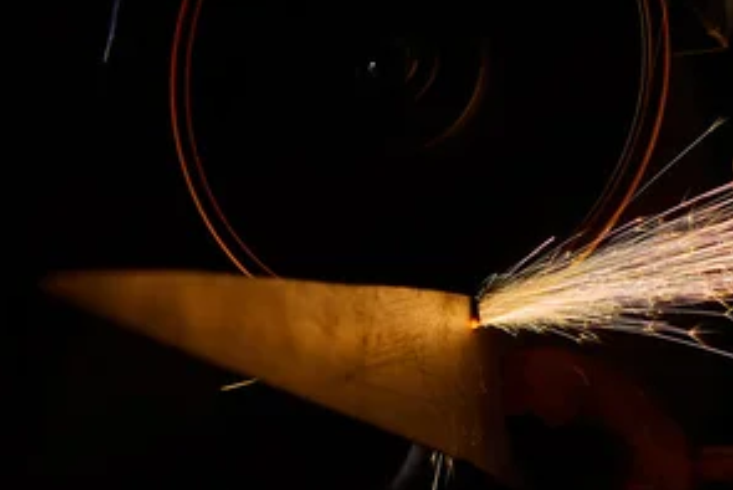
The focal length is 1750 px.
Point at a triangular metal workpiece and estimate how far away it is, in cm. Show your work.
Position in the image: (324, 346)
Endpoints: (50, 277), (498, 401)
Size in the image = √((498 - 50)² + (401 - 277)²) = 465 px
Real size ≈ 10.6 cm
Distance from the camera = focal length · real size / size in the image = 1750 · 10.6 / 465 = 39.9 cm
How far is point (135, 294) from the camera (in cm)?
35.4
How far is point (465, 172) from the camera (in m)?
0.47
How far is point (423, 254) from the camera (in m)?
0.46
